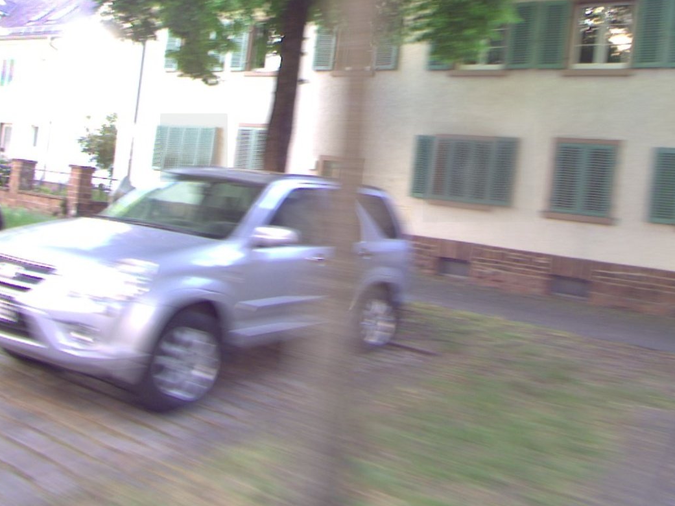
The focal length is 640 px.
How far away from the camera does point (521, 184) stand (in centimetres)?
1300

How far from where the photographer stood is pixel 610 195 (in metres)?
12.0

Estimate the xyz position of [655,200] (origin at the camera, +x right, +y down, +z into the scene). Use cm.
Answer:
(588, -93, 1147)

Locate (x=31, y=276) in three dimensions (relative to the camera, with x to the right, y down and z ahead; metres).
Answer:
(-1.88, 0.14, 4.07)

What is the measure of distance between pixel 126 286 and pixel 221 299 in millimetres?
639

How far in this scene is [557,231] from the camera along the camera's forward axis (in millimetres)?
12576

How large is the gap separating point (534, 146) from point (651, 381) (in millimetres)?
7464

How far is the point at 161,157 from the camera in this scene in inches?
744

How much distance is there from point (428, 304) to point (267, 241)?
4.98m

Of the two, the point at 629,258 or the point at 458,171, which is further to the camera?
the point at 458,171

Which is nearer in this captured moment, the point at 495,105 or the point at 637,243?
the point at 637,243

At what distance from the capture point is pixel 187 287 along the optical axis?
4.20 meters

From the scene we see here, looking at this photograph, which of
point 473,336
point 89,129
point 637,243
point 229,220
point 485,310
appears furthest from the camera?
point 89,129

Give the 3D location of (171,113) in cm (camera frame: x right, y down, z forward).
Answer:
(-483, -392, 1885)

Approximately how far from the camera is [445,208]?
45.7 ft

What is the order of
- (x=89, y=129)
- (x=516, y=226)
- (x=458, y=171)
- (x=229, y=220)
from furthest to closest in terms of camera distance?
(x=89, y=129)
(x=458, y=171)
(x=516, y=226)
(x=229, y=220)

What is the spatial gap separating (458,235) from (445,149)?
74.0 inches

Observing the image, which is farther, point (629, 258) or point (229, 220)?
point (629, 258)

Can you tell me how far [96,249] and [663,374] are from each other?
567cm

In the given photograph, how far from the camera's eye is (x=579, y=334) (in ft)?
28.1

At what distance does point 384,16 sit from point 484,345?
5.47 m

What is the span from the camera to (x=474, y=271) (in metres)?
13.5

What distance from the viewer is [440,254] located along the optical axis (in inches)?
549
